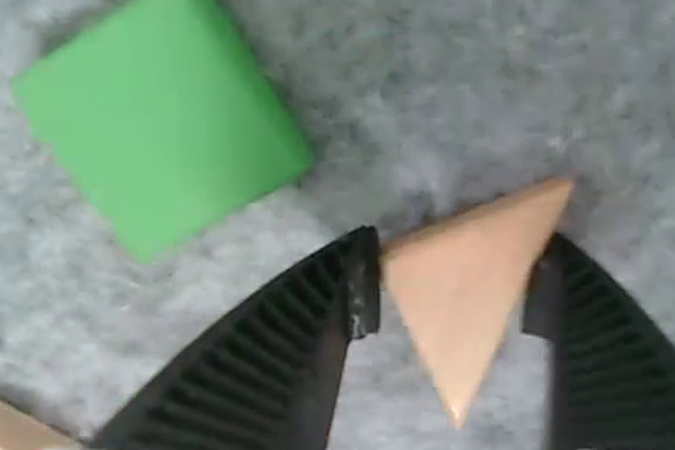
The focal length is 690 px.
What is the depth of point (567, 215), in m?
0.12
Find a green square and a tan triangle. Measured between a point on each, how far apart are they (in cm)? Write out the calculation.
Green square: at (156, 107), depth ≈ 10.9 cm
Tan triangle: at (456, 273), depth ≈ 11.0 cm
Difference in the image plane ≈ 5.4 cm
Depth difference = 11.0 - 10.9 = 0.1 cm
Straight-line distance = sqrt(difference in the image plane^2 + depth difference^2) = sqrt(5.4^2 + 0.1^2) = 5.4 cm
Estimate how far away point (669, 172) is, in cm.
11.0
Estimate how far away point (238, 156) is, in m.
0.11
